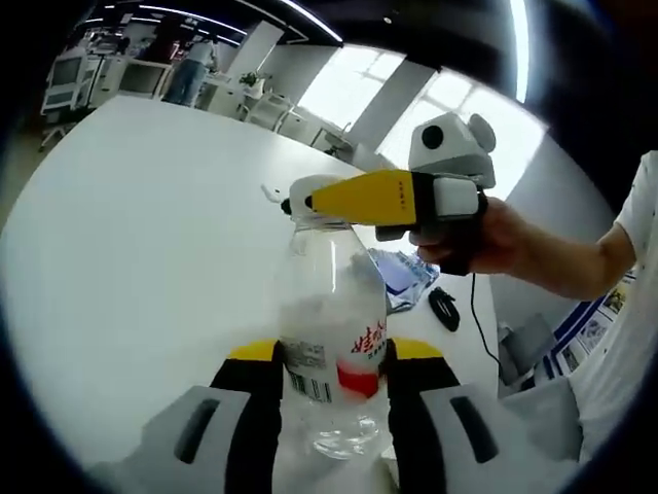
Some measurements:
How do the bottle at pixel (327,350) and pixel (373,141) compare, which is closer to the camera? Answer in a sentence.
Of the bottle at pixel (327,350) and pixel (373,141), the lower depth value goes to the bottle at pixel (327,350).
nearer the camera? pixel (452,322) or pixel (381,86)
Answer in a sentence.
Of pixel (381,86) and pixel (452,322), the one nearer the lens is pixel (452,322).
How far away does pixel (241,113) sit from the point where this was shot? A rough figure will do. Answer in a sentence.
The depth of pixel (241,113) is 2.4 m.
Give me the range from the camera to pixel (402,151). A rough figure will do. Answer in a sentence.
As far as I can tell, pixel (402,151) is 2.7 m from the camera.
